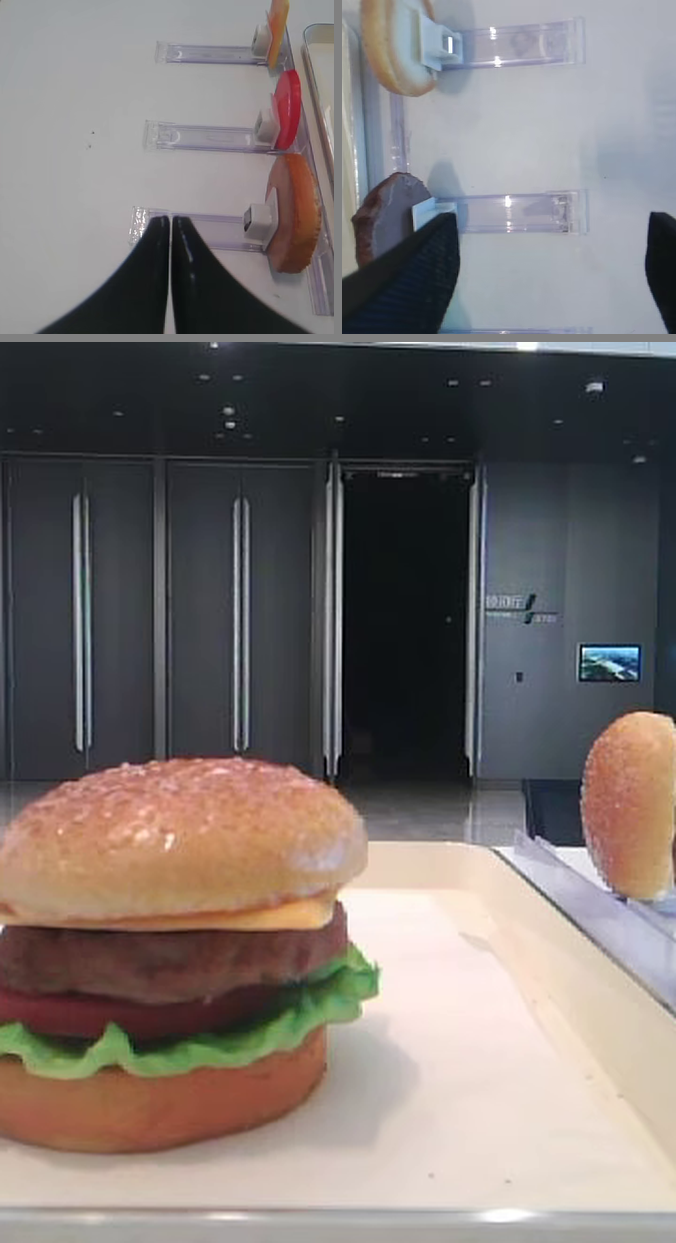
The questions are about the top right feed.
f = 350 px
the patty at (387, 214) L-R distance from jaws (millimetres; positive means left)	116
